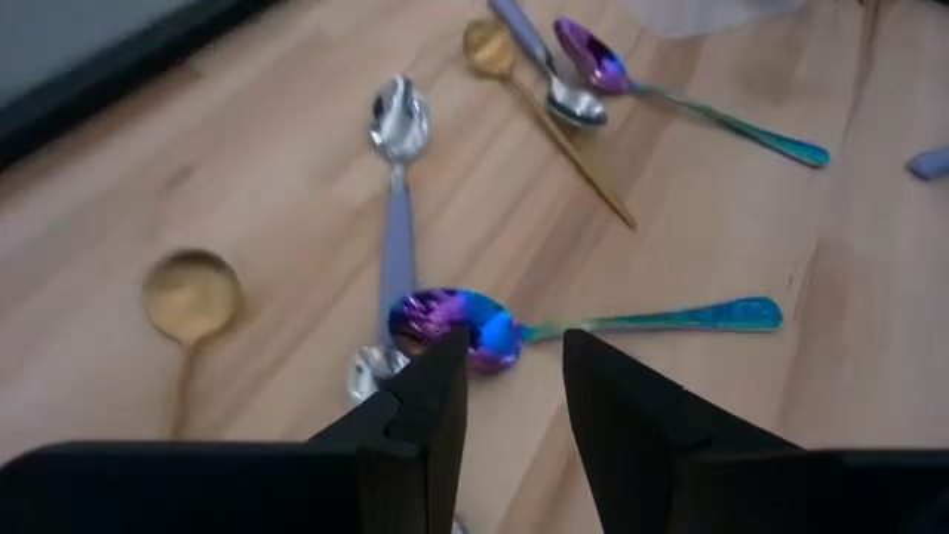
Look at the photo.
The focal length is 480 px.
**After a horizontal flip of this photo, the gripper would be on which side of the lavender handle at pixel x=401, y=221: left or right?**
Left.

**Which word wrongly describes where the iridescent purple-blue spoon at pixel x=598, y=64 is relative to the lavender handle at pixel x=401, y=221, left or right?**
Left.

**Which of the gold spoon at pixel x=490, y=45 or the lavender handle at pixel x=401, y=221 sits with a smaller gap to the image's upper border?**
The gold spoon.

